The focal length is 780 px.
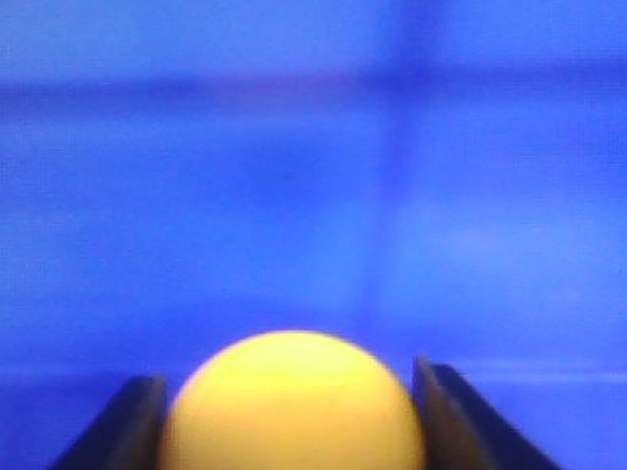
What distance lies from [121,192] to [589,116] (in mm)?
77

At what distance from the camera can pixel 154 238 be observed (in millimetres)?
149

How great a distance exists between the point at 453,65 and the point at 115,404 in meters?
0.07

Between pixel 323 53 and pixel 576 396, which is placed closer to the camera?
pixel 323 53

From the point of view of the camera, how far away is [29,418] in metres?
0.21

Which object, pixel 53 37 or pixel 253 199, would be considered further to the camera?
pixel 253 199

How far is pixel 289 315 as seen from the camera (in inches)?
7.22

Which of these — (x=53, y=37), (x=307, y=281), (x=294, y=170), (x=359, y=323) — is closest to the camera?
(x=53, y=37)

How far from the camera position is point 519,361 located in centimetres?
21.5

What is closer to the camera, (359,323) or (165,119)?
(165,119)

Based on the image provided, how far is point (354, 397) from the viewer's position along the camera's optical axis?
10.8cm

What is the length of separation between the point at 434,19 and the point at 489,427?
0.168 feet

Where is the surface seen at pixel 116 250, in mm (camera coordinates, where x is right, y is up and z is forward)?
(-39, -3, 152)

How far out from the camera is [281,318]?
0.18 meters

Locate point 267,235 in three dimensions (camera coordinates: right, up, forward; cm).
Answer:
(-0.9, 0.0, 14.9)

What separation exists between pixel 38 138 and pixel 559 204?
0.09 meters

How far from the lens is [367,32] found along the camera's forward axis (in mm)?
103

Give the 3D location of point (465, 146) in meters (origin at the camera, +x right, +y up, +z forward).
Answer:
(0.024, 0.014, 0.126)

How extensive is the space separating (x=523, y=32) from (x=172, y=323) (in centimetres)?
11.2

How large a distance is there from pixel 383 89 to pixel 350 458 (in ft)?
0.17

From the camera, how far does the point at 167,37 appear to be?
0.10 m

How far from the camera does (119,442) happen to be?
0.09 m

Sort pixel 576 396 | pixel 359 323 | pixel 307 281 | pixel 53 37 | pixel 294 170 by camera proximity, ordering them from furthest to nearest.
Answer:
pixel 576 396, pixel 359 323, pixel 307 281, pixel 294 170, pixel 53 37
